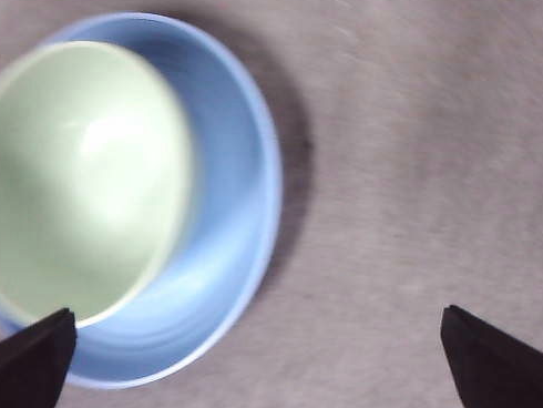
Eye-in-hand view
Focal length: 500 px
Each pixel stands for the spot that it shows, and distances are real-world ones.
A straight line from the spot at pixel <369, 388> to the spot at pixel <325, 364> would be 2.4 centimetres long.
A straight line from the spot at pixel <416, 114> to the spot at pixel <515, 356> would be 17.2 centimetres long.
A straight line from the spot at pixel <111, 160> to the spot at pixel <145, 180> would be 2.5 centimetres long.
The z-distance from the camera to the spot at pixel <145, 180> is 28.4 centimetres.
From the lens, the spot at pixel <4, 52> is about 34.2 centimetres away.
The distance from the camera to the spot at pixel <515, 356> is 9.5 centimetres.
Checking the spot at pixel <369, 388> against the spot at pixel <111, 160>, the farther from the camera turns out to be the spot at pixel <111, 160>.
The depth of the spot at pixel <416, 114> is 24.9 centimetres.
